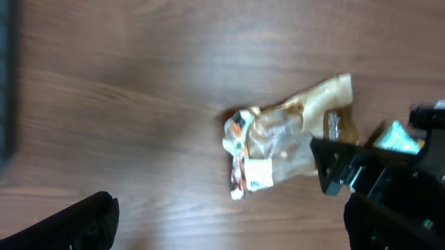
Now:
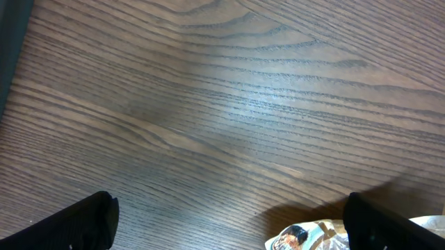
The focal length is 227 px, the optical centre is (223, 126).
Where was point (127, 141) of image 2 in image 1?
[103, 100]
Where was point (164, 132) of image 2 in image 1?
[127, 90]
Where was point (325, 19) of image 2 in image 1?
out of view
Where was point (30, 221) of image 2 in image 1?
[53, 162]
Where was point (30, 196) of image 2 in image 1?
[48, 145]
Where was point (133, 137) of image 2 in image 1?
[106, 96]
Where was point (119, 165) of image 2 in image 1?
[102, 117]
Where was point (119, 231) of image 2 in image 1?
[111, 160]
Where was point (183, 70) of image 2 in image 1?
[130, 46]
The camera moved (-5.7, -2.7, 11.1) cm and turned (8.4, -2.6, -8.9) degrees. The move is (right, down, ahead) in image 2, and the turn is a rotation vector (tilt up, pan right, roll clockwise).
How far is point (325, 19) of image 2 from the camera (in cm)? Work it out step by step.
In image 1: out of view, so can't triangulate
Depth by eye ≈ 20.2 cm
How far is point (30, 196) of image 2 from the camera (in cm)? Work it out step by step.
In image 1: (48, 145)
Lens distortion: small
Without the rotation = (48, 145) rotated by (-8.4, 2.6, 8.9) degrees = (58, 151)
Shift in y = 151 − 196 = -45 px
Pixels from centre = 151 − 126 = 25 px
Depth = (focal length × move down − pixels from centre × move ahead) / shift = (227 × (-2.7) − 25 × 11.1) / (-45) = (-612.9 − 277.5) / (-45) = -890.4 / (-45) = 19.8 cm
